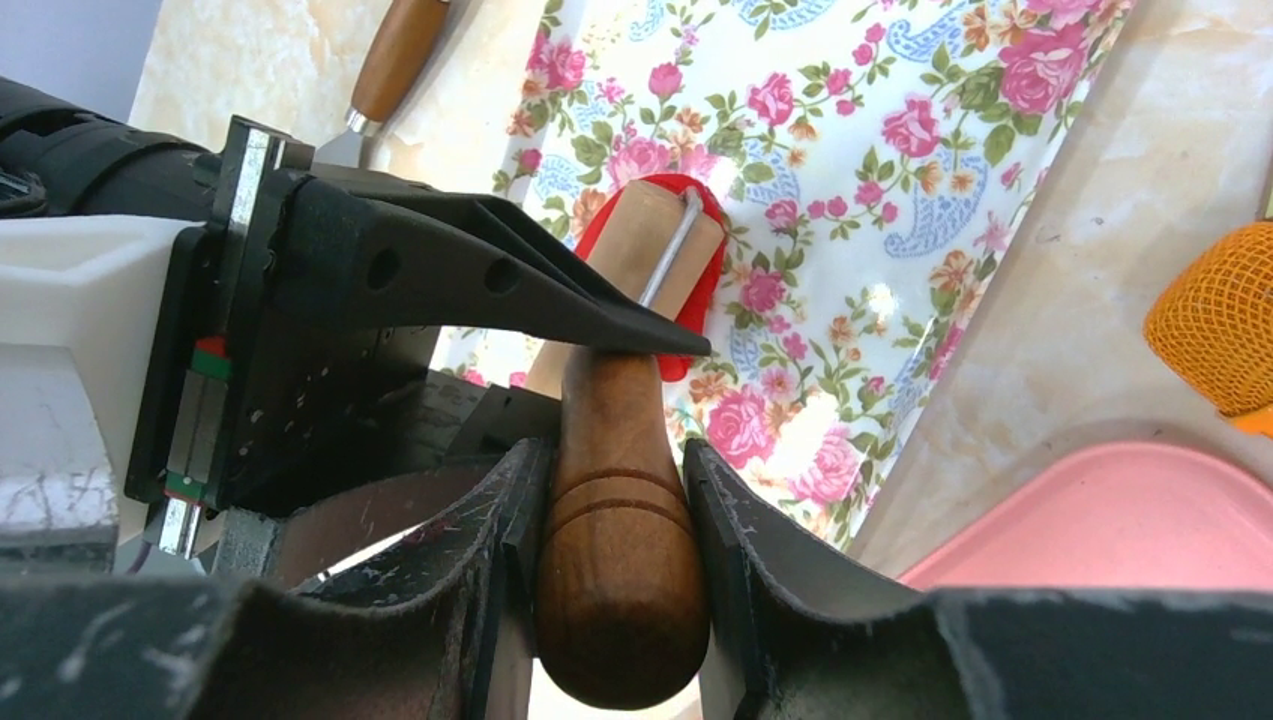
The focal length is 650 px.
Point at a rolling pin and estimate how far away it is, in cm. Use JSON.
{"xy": [620, 593], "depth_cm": 9.6}
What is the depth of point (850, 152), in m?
0.233
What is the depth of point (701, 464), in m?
0.123
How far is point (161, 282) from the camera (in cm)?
10.0
